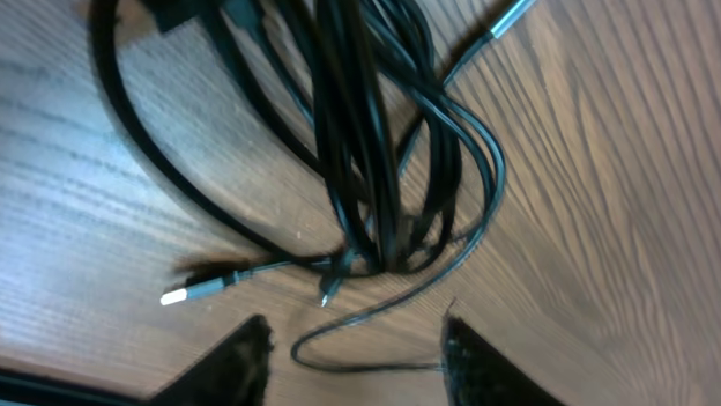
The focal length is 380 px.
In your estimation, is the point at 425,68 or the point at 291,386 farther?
the point at 291,386

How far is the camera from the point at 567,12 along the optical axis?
15.9cm

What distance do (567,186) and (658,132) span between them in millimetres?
56

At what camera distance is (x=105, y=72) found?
14.2 cm

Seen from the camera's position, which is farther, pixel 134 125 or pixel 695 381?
pixel 695 381

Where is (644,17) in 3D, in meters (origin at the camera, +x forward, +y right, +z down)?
(0.167, 0.128, -0.083)

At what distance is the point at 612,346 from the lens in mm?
395

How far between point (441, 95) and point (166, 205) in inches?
5.58

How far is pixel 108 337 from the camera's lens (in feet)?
0.79

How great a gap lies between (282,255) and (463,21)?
0.502 ft

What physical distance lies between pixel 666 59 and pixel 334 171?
0.567 feet

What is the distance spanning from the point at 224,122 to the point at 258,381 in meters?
0.12

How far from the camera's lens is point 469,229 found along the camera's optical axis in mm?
236

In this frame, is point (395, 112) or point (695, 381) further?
point (695, 381)

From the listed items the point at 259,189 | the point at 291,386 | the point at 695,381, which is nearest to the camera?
the point at 259,189

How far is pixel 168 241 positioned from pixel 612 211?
27.8cm

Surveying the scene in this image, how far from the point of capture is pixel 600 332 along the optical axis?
36.9 cm

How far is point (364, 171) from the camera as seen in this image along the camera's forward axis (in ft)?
0.50

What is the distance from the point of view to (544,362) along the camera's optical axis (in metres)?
0.39

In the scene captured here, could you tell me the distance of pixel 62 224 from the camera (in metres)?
0.18

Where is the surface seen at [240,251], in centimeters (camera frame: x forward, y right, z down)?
(21.3, -6.8, 2.8)

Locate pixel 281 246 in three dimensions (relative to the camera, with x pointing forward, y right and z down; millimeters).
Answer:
(216, -46, 25)

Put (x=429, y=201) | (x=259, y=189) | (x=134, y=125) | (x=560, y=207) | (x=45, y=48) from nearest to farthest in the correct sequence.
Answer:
(x=45, y=48), (x=134, y=125), (x=259, y=189), (x=429, y=201), (x=560, y=207)
